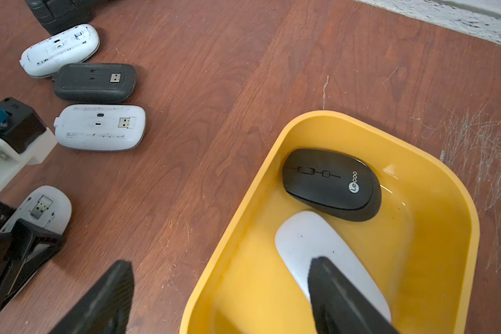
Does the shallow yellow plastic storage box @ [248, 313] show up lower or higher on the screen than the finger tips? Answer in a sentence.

The shallow yellow plastic storage box @ [248, 313] is lower in the photo.

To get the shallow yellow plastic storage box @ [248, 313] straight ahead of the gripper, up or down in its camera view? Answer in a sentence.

In the wrist camera image, pointing straight at the shallow yellow plastic storage box requires the gripper to move down.

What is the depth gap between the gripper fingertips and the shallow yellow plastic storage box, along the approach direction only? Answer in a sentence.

In the pointing direction, the distance still to close between the jaws and the shallow yellow plastic storage box is 3.0 in.

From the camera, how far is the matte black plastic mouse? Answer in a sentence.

The distance between the lens and the matte black plastic mouse is 9.8 in.

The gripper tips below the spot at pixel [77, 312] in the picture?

No.

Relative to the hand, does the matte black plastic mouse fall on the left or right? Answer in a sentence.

With respect to the fingers, the matte black plastic mouse is located on the right.

